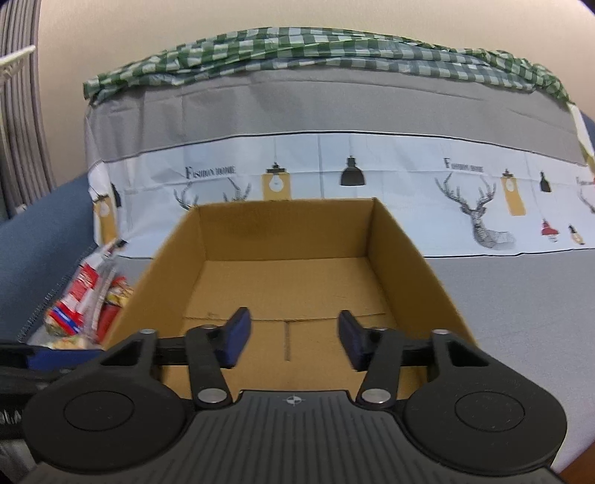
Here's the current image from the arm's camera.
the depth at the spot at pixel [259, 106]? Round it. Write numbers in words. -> fifty-six centimetres
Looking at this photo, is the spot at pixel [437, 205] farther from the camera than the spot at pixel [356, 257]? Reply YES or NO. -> YES
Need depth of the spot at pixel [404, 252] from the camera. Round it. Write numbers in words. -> thirty-one centimetres
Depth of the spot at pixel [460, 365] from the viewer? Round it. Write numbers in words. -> seven centimetres
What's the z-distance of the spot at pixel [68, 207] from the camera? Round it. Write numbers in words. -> forty-four centimetres
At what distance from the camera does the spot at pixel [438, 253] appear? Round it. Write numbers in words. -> fifty-one centimetres
